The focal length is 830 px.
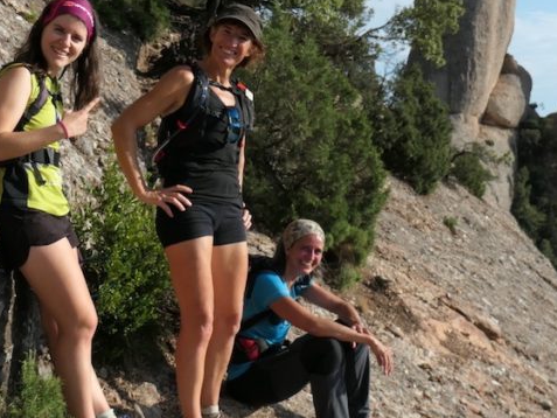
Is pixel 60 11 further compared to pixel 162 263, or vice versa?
pixel 162 263

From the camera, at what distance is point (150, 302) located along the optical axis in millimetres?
4855

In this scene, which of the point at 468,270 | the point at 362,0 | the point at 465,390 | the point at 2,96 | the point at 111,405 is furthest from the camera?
the point at 362,0

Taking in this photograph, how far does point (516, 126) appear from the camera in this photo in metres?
32.3

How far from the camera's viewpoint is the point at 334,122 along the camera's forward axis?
10197mm

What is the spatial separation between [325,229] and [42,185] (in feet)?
19.0

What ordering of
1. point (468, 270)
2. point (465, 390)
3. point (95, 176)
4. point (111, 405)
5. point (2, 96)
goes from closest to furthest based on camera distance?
1. point (2, 96)
2. point (111, 405)
3. point (95, 176)
4. point (465, 390)
5. point (468, 270)

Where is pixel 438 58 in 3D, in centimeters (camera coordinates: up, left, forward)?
(297, -314, 1677)

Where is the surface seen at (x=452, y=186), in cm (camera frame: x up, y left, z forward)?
(50, -373, 1843)

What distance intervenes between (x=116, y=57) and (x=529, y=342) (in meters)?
6.87

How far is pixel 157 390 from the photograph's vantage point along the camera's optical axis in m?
4.93

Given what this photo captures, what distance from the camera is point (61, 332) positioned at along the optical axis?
3731 mm

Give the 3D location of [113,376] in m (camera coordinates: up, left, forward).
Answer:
(-0.99, 0.97, 4.83)

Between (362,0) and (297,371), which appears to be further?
(362,0)

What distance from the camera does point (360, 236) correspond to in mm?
9602

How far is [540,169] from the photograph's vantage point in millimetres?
32972

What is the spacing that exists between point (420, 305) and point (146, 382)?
18.1 ft

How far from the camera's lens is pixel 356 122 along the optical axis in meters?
11.0

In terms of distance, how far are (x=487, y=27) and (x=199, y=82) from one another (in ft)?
85.7

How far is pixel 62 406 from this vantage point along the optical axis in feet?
12.0

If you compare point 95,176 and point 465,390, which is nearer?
point 95,176

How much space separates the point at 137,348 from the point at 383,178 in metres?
6.03

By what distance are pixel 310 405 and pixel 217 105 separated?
2.63 m
